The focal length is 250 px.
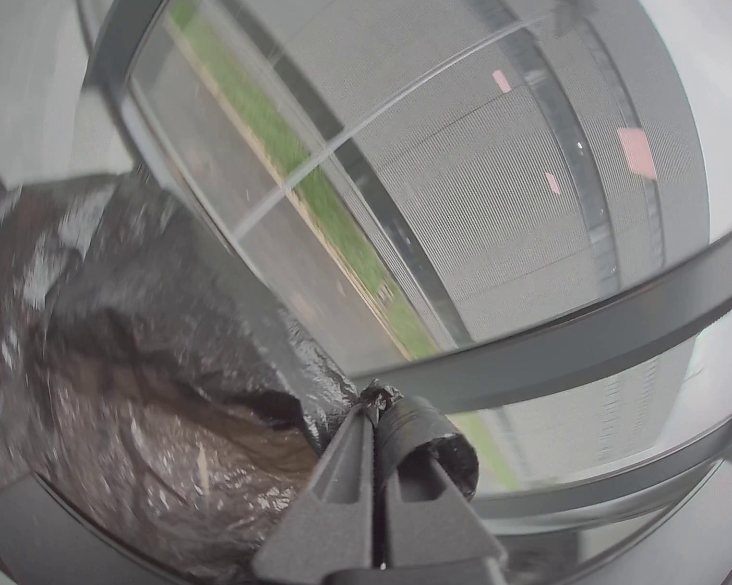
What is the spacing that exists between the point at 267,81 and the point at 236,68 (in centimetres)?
10.6

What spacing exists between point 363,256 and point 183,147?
651 mm

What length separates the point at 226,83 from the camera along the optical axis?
47.1 cm

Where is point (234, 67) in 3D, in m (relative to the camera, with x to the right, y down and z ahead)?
(-0.354, -0.586, 0.455)

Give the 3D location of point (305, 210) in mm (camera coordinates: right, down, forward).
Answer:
(-160, -213, 619)

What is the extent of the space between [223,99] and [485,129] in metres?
0.659

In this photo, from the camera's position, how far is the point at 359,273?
27.10 inches

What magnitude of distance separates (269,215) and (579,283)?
0.839 meters

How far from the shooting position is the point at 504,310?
608 mm

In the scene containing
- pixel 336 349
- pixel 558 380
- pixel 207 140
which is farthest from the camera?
pixel 336 349

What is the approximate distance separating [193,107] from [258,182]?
320 mm

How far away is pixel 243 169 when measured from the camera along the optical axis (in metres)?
0.579

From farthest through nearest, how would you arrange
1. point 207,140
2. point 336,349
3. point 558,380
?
point 336,349 → point 207,140 → point 558,380

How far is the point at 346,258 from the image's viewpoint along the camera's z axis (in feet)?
2.198

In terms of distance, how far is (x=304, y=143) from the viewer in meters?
0.546

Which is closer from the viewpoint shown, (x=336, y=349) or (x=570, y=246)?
(x=570, y=246)

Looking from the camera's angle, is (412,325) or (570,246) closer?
(570,246)

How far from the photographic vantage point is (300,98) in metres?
0.492

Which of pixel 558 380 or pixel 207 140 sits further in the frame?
pixel 207 140

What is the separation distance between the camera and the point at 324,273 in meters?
0.692

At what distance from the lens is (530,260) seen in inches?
21.07

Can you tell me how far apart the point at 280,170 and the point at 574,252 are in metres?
0.767

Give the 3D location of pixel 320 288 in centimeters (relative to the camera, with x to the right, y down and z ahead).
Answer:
(-13.1, -1.1, 71.6)
